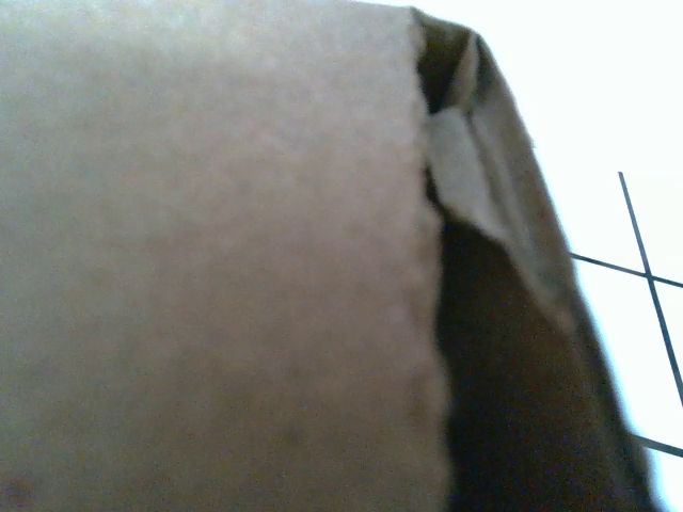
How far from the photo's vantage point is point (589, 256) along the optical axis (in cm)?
24.2

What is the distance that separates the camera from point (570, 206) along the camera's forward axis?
0.267 meters

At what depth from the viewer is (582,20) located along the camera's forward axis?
27.0cm

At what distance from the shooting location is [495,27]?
0.284 m

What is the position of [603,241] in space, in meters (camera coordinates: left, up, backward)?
(-0.157, 0.011, -0.251)

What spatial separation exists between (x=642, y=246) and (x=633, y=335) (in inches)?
2.82

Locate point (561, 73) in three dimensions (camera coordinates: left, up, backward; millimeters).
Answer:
(-156, 133, -295)

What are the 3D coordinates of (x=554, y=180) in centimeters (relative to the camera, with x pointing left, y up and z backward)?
(-14.3, 5.3, -28.1)

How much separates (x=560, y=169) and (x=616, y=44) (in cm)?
8.6

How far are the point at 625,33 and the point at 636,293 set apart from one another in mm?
172

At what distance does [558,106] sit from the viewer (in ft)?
1.019

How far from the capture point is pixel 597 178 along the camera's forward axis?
28.9 cm

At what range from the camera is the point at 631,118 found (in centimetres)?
30.6

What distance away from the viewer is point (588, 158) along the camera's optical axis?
0.303m

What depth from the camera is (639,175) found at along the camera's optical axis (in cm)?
29.9
